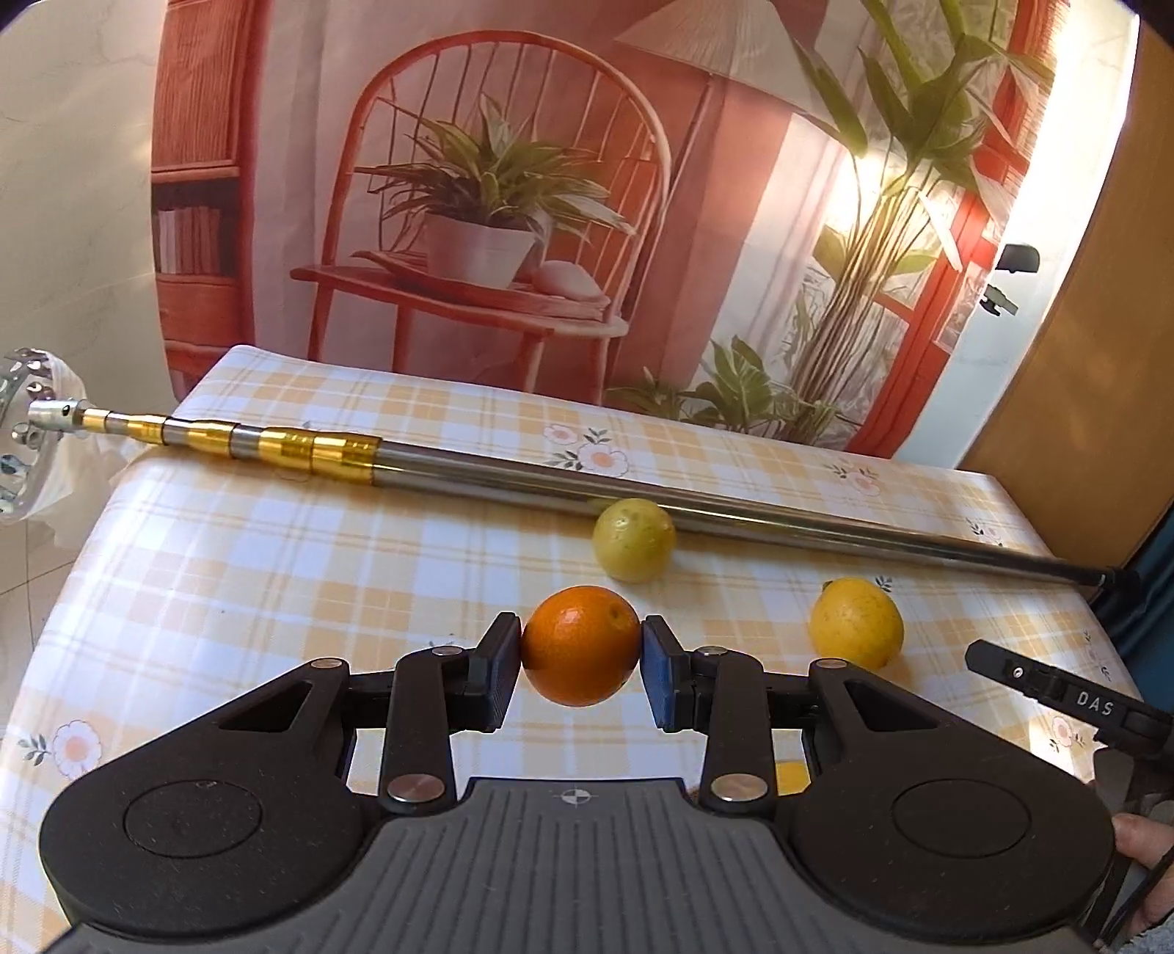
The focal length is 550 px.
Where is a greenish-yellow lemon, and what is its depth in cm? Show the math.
Location: (633, 540)
Edge pixels: (616, 580), (649, 500)
Size in pixels = √((649 - 616)² + (580 - 500)²) = 87 px
Real size ≈ 4.6 cm
Distance = focal length · real size / size in pixels = 550 · 4.6 / 87 = 29.1 cm
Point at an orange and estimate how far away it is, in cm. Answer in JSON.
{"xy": [582, 644], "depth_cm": 12.5}
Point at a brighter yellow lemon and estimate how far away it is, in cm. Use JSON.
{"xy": [855, 624], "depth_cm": 26.0}
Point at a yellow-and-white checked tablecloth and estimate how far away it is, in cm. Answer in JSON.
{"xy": [257, 573], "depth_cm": 24.2}
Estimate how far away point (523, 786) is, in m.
0.061
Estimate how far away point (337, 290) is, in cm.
63.3
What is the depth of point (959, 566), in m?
0.375
